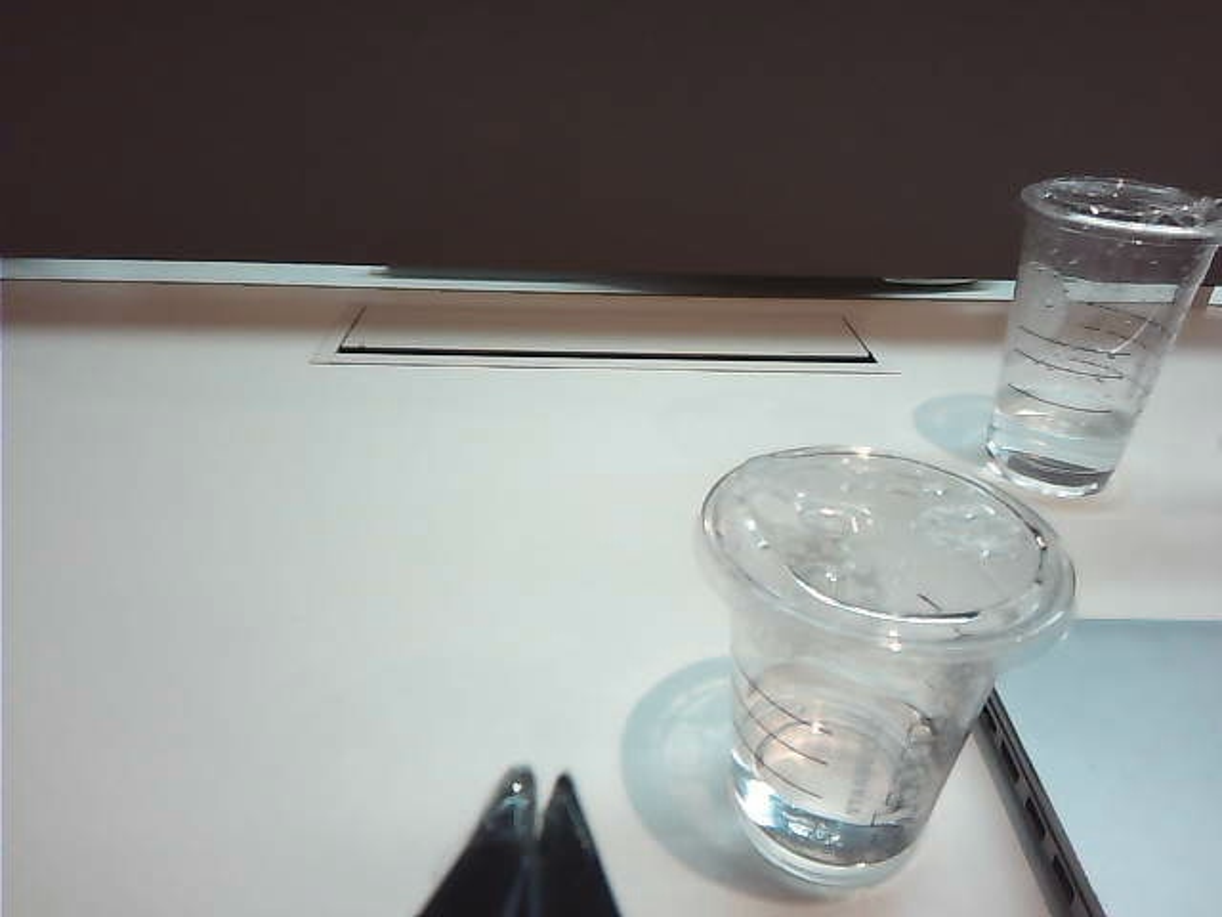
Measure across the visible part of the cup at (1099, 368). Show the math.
Physical size ≈ 16.3 cm
Edge pixels: (1082, 493), (1126, 179)
Size in the image = √((1126 − 1082)² + (493 − 179)²) = 317 px
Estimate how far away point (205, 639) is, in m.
0.350
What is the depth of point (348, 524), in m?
0.424
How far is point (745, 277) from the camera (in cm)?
76.0
